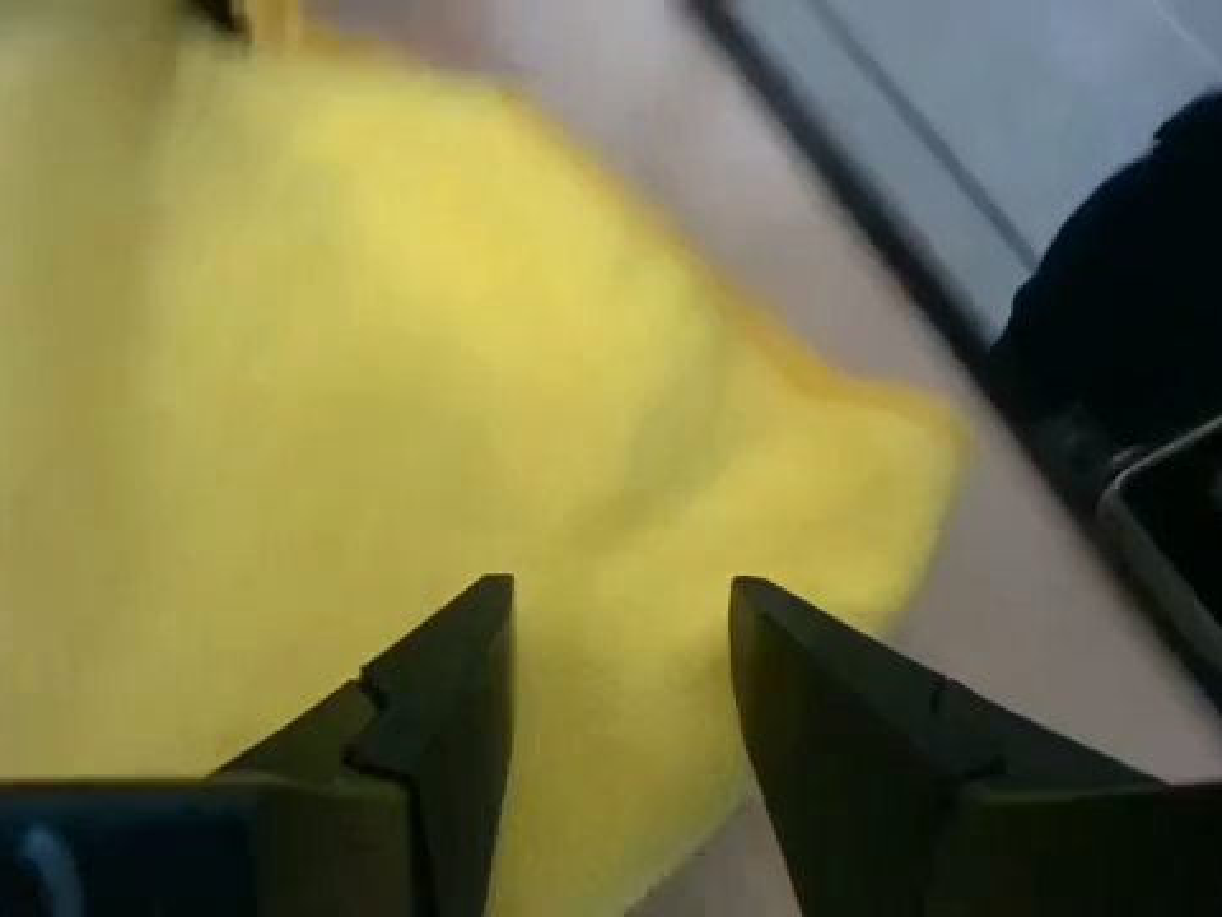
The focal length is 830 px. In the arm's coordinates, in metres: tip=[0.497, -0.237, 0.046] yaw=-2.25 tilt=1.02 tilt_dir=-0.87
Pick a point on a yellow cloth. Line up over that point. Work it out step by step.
Yellow cloth: pixel (227, 352)
Where the gripper would land: (581, 662)
Offset right in the picture ≈ -0.060 m
Offset up in the picture ≈ 0.043 m
Picture right, in the arm's axes = (cos(yaw), sin(yaw)) = (cos(-2.25), sin(-2.25)) = (-0.628, -0.778)
Picture up, in the arm's axes = (-sin(yaw), cos(yaw)) = (0.778, -0.628)
Move = offset right · picture right + offset up · picture up = -0.060 · (-0.628, -0.778) + 0.043 · (0.778, -0.628) = (0.071, 0.020) m
New position = tip + move = (0.497, -0.237) + (0.071, 0.020) = (0.568, -0.217) m
Distance to move = √(0.071² + 0.020²) = 0.074 m
Lined up before the move (within 0.02 m)? 0.074 ≥ 0.02, so no
